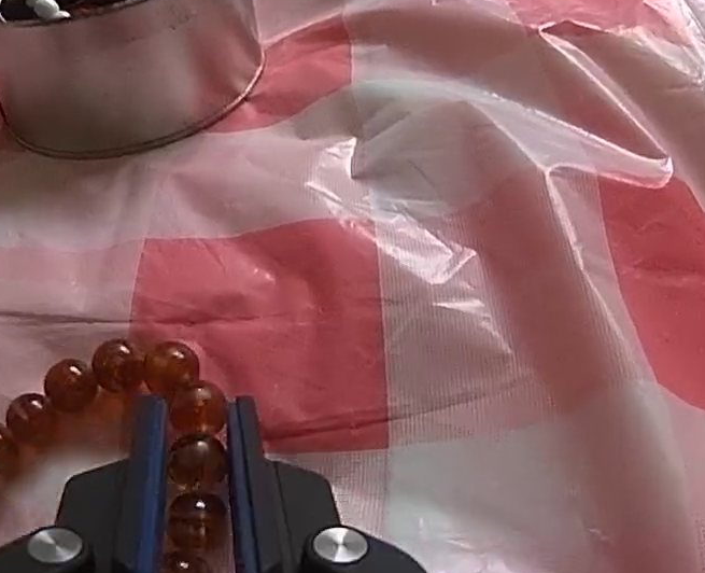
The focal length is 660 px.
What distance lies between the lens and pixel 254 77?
210 mm

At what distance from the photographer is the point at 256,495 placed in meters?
0.09

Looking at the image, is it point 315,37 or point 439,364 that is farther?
point 315,37

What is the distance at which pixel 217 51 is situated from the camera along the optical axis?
7.59 inches

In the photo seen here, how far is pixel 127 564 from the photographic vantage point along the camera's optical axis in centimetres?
7.5

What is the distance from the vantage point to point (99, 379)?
0.13m

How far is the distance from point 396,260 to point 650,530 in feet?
0.26

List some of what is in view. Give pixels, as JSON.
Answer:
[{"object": "amber bead bracelet", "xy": [76, 382]}]

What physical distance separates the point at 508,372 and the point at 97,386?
0.276ft

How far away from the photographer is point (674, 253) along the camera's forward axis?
0.448 ft

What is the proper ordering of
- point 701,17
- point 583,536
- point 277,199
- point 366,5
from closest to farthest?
point 583,536
point 277,199
point 701,17
point 366,5

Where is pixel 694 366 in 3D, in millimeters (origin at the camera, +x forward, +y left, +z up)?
(120, -70, -16)

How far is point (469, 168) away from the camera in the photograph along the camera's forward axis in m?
0.16

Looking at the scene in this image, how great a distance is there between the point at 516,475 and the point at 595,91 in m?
0.10

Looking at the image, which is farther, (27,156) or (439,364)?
(27,156)

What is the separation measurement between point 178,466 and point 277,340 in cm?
3.5

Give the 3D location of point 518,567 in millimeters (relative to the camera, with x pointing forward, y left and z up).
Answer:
(104, -30, -47)

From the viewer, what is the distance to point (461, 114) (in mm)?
168
